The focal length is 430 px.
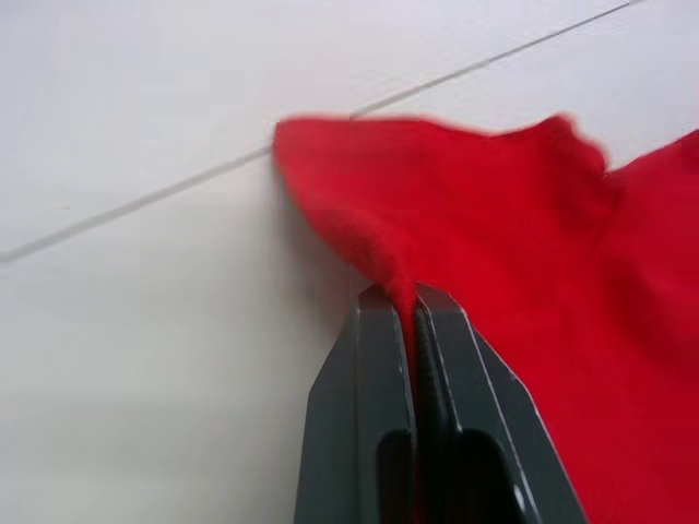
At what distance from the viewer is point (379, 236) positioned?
0.320 ft

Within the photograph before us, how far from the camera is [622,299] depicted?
0.117 meters

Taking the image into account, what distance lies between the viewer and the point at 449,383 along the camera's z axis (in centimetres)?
6.0

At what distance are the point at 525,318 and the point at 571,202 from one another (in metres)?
0.051

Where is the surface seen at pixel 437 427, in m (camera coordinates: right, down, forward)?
(0.012, 0.022, 0.059)

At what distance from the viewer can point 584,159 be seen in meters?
0.144

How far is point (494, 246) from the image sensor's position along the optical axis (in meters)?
0.125

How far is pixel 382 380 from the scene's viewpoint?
0.061 m

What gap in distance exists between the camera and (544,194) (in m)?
0.139

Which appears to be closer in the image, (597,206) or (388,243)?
(388,243)

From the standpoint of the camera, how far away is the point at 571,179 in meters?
0.142

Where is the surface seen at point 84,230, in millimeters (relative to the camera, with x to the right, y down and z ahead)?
(-85, -11, 137)

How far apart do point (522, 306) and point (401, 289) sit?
50 mm

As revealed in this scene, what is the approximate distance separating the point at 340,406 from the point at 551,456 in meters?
0.028

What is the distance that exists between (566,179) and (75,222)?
163mm

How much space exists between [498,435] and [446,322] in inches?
0.75

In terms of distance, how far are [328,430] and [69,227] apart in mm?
124

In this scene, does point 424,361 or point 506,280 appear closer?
point 424,361

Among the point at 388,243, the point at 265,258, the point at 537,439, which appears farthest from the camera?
the point at 265,258

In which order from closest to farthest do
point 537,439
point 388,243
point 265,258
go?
point 537,439, point 388,243, point 265,258

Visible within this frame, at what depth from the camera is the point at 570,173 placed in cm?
14.3

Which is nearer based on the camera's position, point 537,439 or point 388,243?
point 537,439

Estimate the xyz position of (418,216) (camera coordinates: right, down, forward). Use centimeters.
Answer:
(2.1, -1.4, 12.9)
